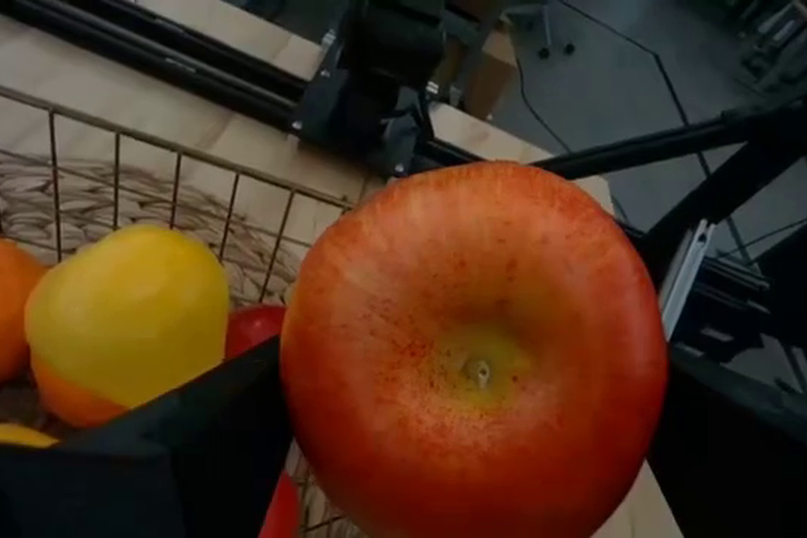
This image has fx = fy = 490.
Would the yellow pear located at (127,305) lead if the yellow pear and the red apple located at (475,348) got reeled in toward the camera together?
No.
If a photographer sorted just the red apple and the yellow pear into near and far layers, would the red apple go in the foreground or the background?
The foreground.
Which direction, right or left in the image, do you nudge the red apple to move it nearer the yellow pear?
Left.
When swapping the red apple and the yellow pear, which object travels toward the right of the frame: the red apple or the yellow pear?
The yellow pear.
